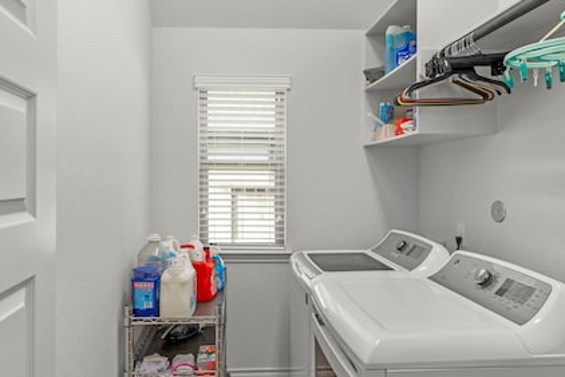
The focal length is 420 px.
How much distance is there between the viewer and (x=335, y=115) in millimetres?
2711

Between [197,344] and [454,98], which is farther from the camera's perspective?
[197,344]

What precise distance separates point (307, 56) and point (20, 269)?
2.30m

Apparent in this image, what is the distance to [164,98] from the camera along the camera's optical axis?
259 cm

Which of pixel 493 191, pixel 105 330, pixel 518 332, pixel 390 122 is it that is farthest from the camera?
pixel 390 122

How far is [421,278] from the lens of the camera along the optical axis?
1841 millimetres

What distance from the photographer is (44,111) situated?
77 centimetres

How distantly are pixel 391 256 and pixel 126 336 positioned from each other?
139 cm

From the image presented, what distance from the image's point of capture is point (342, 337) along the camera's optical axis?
1.28m

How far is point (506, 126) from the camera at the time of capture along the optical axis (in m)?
1.87

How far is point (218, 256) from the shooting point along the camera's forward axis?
2557mm

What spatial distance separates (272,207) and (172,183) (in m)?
0.65

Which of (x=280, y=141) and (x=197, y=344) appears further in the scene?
(x=280, y=141)

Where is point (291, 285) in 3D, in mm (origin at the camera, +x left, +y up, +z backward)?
(-41, -525, -2335)

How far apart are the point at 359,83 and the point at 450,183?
848 millimetres

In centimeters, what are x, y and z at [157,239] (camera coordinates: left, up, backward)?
(62, -25, -204)

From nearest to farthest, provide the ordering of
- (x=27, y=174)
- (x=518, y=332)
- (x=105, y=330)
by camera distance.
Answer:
(x=27, y=174), (x=518, y=332), (x=105, y=330)

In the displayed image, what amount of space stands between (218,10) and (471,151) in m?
1.64

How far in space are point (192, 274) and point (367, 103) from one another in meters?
1.56

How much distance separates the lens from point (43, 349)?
30.7 inches

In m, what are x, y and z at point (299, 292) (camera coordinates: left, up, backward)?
(-0.07, -0.49, -2.06)

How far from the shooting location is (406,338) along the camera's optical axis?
116 centimetres

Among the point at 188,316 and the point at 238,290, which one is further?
the point at 238,290
